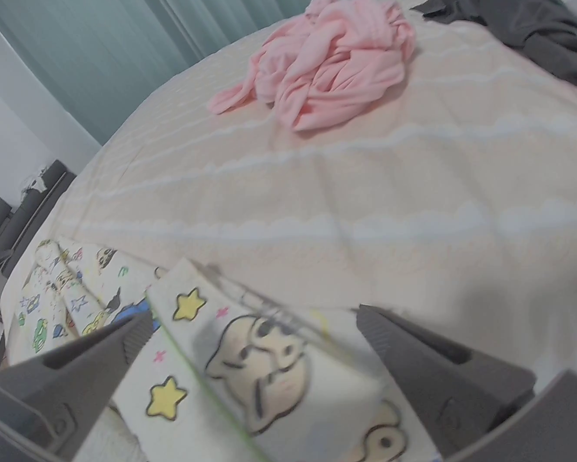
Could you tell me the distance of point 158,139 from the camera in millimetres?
405

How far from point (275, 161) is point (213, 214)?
0.241 feet

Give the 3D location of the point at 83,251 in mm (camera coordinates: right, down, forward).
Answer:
(-298, 41, 249)

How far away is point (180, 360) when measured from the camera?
0.095 meters

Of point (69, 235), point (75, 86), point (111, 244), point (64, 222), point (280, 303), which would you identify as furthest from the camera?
point (75, 86)

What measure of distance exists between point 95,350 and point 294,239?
11.9 cm

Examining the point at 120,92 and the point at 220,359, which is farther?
the point at 120,92

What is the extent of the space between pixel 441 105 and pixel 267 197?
168 millimetres

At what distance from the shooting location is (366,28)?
154 mm

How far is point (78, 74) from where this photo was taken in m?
1.061

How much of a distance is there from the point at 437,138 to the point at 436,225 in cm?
7.3

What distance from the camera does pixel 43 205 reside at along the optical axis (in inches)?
50.03

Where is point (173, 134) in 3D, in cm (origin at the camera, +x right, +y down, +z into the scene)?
(-22.6, -18.9, 37.8)

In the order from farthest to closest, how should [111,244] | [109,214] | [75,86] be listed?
[75,86], [109,214], [111,244]

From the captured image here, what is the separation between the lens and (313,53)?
6.99 inches

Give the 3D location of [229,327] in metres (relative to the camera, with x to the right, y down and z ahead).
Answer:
(-0.028, 0.048, 0.104)

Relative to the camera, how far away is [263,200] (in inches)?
6.93

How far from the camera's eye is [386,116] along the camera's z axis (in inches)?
6.81

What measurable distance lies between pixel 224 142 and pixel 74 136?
97.86 inches

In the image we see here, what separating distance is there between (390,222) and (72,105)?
2665 millimetres

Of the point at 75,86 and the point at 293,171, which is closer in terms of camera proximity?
the point at 293,171

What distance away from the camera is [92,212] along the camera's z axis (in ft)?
1.106

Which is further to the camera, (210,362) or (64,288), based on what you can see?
(64,288)
